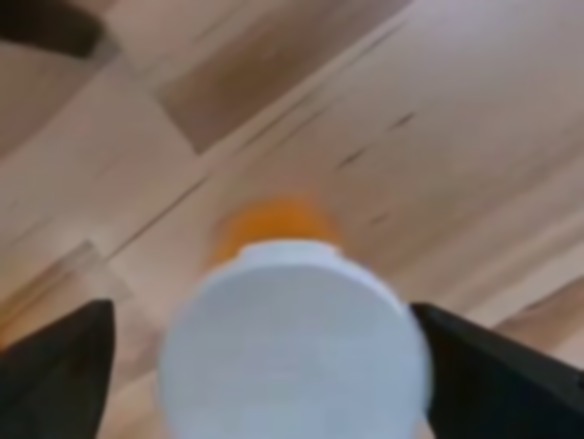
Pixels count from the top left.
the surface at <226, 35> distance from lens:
141 mm.
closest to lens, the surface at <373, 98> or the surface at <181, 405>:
The surface at <181, 405>.
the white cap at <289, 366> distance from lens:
90 mm.
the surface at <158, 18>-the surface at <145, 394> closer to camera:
The surface at <158, 18>.
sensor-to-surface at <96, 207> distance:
150 mm.
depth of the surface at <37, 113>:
142 mm.
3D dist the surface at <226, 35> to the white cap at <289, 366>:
91 mm.
